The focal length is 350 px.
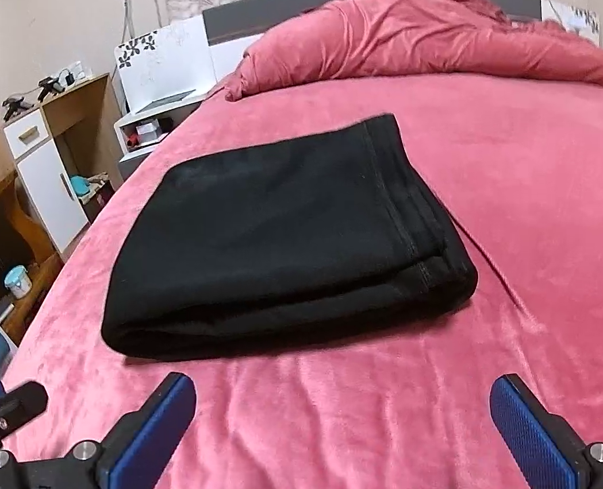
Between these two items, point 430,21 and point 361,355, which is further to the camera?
point 430,21

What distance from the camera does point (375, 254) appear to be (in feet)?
0.749

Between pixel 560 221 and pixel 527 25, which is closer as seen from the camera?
pixel 560 221

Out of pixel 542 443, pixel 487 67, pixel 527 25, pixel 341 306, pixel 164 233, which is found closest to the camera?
pixel 542 443

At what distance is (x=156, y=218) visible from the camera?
31.6cm

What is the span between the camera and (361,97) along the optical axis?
82.0 centimetres

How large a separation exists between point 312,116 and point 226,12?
1.292 meters

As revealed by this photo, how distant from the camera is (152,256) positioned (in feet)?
0.907

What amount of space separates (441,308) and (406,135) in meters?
0.395

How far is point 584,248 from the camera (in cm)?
27.8

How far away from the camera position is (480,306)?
0.258 meters

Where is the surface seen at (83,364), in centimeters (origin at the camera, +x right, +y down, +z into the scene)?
(-22.2, 11.3, 29.1)

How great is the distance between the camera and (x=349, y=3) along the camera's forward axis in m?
1.079

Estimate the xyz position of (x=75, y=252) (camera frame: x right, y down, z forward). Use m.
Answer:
(-0.372, 0.005, 0.497)

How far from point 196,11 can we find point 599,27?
2.443 m

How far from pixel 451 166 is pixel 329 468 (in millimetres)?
404

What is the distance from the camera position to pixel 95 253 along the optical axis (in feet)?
1.522

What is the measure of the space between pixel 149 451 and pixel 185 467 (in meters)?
0.165

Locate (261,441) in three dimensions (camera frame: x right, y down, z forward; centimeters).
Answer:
(-3.0, 13.1, 21.1)

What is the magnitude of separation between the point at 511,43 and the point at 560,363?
1.179 meters

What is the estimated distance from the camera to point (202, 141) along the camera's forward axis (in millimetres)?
753

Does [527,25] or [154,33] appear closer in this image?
[527,25]

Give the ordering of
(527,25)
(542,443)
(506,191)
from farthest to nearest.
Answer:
(527,25)
(506,191)
(542,443)
